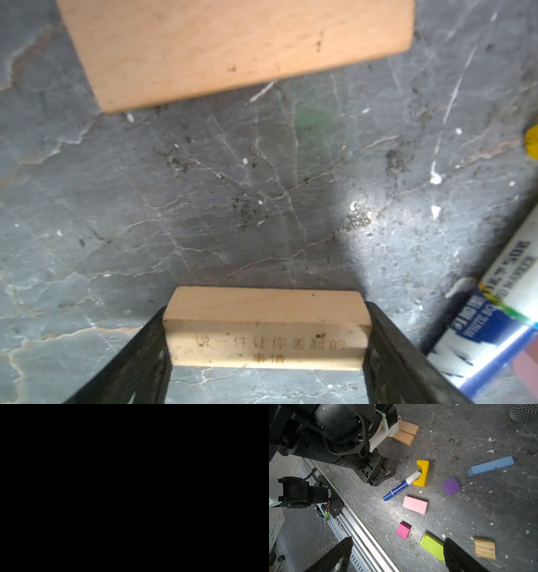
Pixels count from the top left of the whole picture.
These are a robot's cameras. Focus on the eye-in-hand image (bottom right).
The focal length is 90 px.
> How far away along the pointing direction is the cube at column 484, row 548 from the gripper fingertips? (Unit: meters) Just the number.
0.050
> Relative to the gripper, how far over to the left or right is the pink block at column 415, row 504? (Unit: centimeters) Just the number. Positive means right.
4.6
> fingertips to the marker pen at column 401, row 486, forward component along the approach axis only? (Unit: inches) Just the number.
6.6
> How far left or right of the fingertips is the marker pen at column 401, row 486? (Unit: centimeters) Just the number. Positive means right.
1.2
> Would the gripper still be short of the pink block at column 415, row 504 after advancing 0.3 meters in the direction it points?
no
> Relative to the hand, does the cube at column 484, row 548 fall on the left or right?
right
